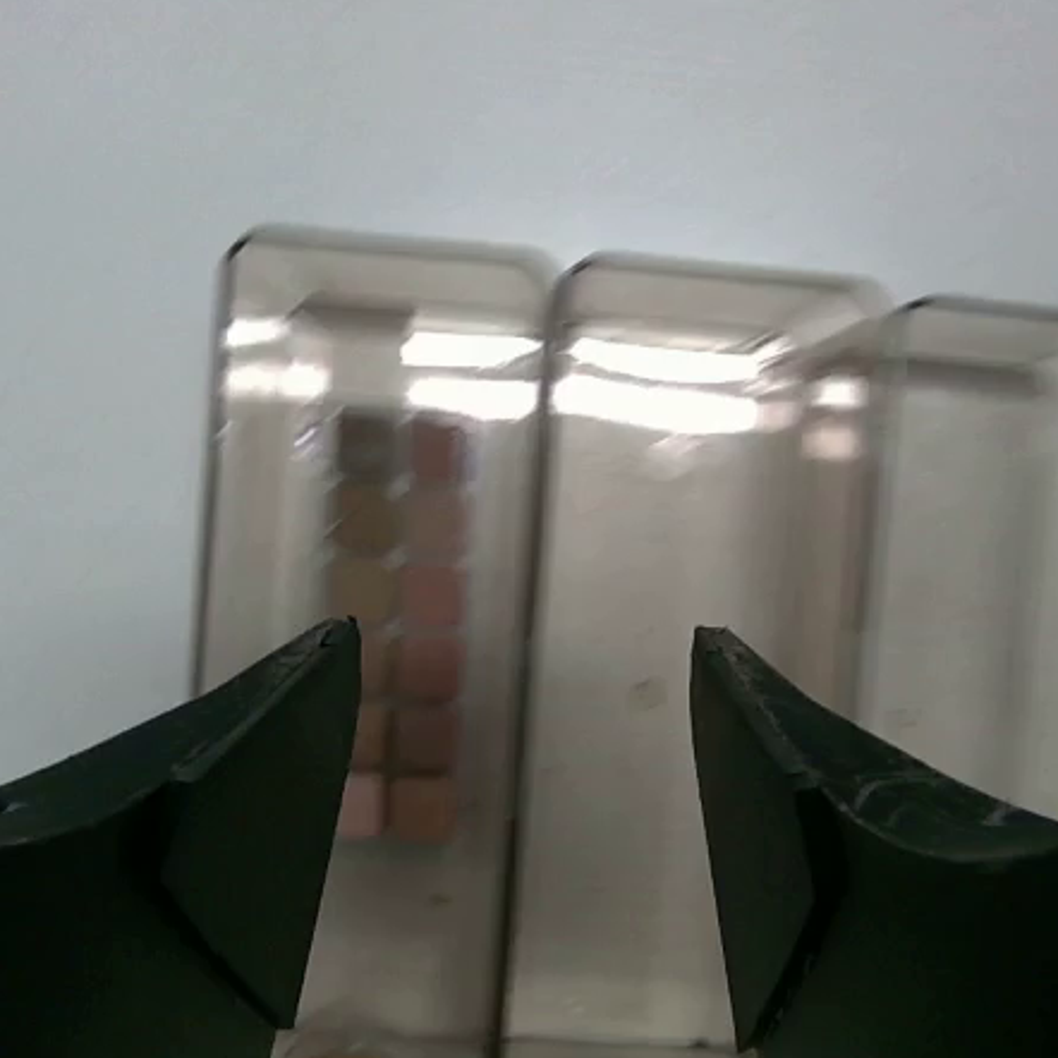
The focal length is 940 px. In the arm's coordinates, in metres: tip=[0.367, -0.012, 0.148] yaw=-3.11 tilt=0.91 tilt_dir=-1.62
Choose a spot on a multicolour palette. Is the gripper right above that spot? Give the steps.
Multicolour palette: pixel (398, 503)
Where the gripper would land: (495, 607)
Gap right in the image ≈ -0.028 m
Gap up in the image ≈ 0.030 m
Image right, in the arm's axes = (cos(yaw), sin(yaw)) = (cos(-3.11), sin(-3.11)) = (-1.000, -0.032)
Image up, in the arm's axes = (-sin(yaw), cos(yaw)) = (0.032, -1.000)
Move = gap right * image right + gap up * image up = -0.028 * (-1.000, -0.032) + 0.030 * (0.032, -1.000) = (0.029, -0.029) m
New position = tip + move = (0.367, -0.012) + (0.029, -0.029) = (0.396, -0.041) m
Distance to move = sqrt(0.029^2 + (-0.029)^2) = 0.041 m
Lined up (within 0.02 m)? 0.041 >= 0.02, so no
